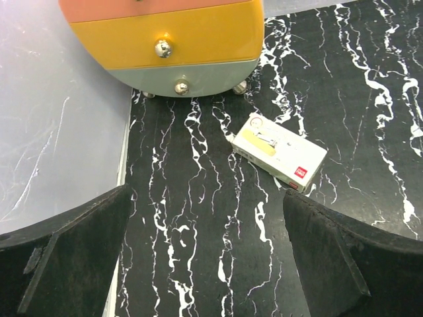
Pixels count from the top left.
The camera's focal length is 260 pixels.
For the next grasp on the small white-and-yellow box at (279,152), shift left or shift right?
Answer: right
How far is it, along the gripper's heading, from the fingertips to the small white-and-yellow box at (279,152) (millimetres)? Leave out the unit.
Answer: 144
